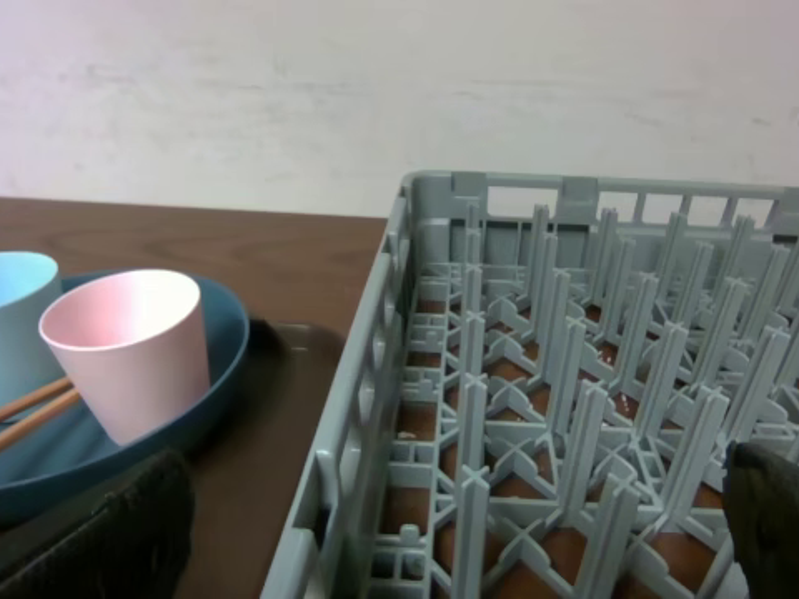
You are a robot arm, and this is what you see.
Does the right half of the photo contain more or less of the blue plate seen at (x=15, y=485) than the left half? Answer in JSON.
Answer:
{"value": "less"}
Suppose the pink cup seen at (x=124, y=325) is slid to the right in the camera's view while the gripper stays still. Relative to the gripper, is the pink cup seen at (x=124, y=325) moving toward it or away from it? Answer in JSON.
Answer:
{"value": "toward it"}
